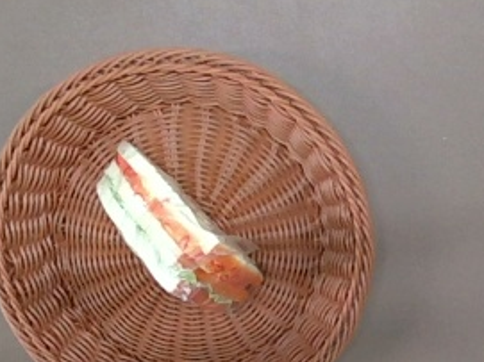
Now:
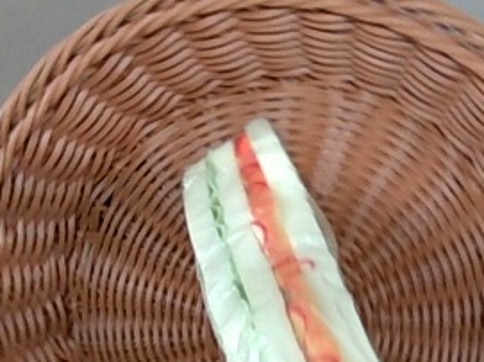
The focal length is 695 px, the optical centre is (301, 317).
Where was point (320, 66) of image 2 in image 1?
[142, 102]
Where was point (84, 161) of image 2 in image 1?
[42, 203]
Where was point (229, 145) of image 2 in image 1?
[113, 162]
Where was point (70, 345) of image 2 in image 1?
[76, 311]
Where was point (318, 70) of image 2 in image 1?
[142, 104]
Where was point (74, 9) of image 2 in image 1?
[3, 125]
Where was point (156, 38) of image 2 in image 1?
[50, 123]
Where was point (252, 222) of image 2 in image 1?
[134, 193]
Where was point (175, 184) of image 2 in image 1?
[95, 196]
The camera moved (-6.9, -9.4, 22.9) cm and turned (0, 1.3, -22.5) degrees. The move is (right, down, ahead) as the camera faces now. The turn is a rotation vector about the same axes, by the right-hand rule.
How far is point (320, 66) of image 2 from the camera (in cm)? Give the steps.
Same point in image 1: (142, 102)
Lens distortion: small
Corrected for the turn = (142, 102) rotated by (0, -1.3, 22.5) degrees = (221, 53)
Shift in x = 221 − 320 = -99 px
Pixels from centre = 221 − 301 = -80 px
Depth = (focal length × move right − pixels from centre × move ahead) / shift = (695 × (-6.9) − (-80) × 22.9) / (-99) = (-4795.5 − (-1832)) / (-99) = -2963.5 / (-99) = 29.9 cm
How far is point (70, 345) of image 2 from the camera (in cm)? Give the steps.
Same point in image 1: (76, 311)
Lens distortion: small
Corrected for the turn = (76, 311) rotated by (0, -1.3, 22.5) degrees = (78, 222)
Shift in y = 222 − 345 = -123 px
Pixels from centre = 222 − 317 = -95 px
Depth = (focal length × move down − pixels from centre × move ahead) / shift = (695 × (-9.4) − (-95) × 22.9) / (-123) = (-6533 − (-2175.5)) / (-123) = -4357.5 / (-123) = 35.4 cm
